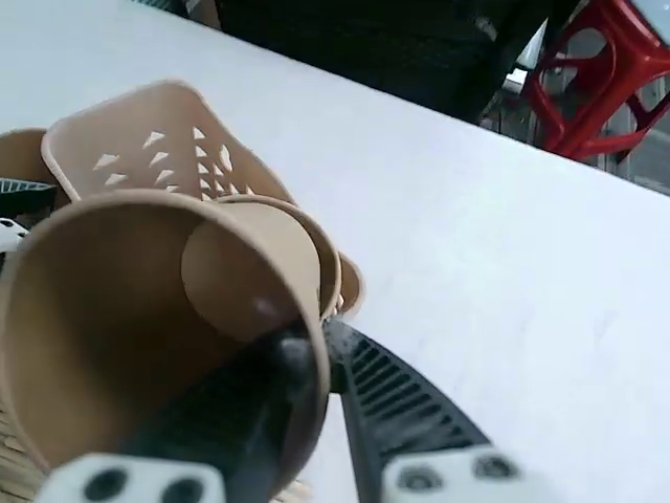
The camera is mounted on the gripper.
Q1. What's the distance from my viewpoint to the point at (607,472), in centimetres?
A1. 33 centimetres

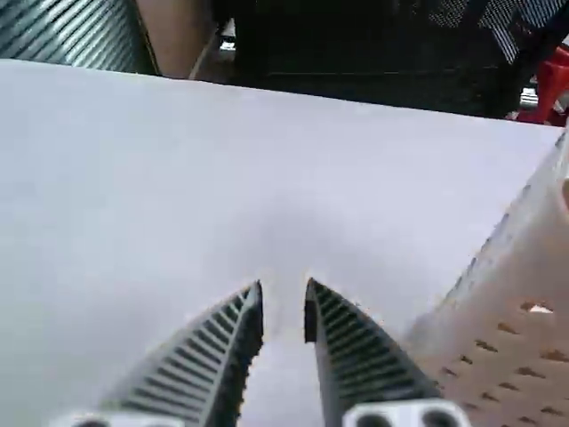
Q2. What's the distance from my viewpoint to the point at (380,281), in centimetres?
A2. 26 centimetres

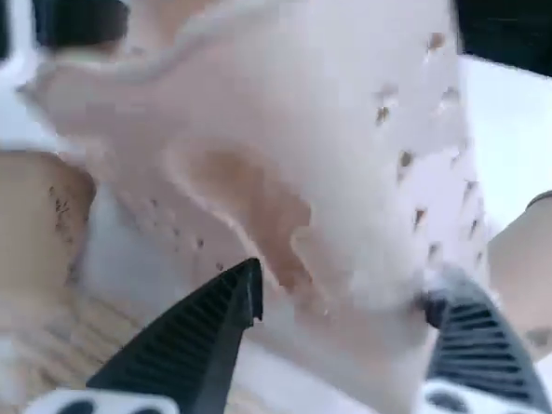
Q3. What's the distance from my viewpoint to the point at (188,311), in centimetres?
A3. 11 centimetres

